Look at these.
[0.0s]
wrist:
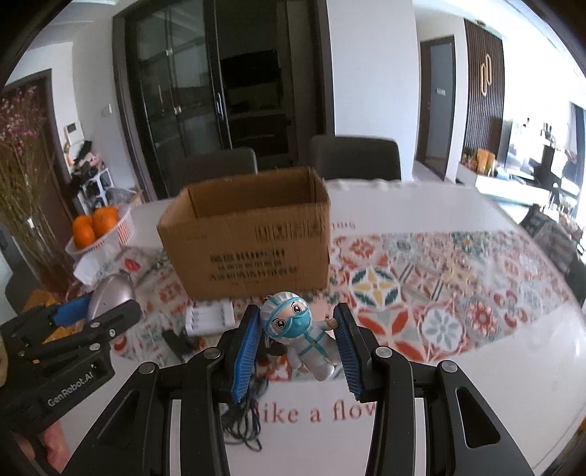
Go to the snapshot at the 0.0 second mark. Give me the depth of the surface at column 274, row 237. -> 279 millimeters
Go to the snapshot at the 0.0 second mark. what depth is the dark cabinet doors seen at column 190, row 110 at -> 1255 millimeters
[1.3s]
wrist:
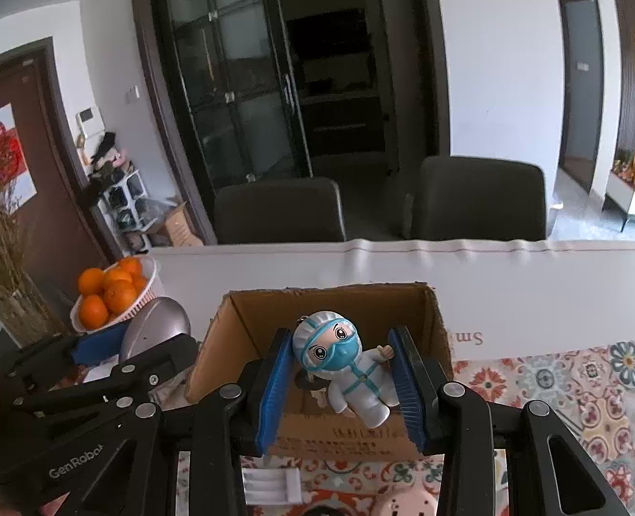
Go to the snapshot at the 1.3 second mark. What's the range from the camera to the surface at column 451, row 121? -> 1109 millimeters
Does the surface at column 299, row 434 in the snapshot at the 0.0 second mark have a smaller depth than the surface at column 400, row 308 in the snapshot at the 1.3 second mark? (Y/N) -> Y
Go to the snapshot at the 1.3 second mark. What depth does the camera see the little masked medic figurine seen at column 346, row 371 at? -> 97 millimeters
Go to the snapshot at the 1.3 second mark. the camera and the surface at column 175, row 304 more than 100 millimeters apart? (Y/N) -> Y
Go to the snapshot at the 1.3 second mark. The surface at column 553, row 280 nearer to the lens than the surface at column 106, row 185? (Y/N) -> Y
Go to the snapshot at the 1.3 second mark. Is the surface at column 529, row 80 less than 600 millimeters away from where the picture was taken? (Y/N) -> N
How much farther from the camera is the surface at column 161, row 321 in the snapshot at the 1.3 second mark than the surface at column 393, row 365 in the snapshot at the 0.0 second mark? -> 79 millimeters
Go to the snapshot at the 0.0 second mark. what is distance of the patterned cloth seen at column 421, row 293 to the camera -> 331 millimeters
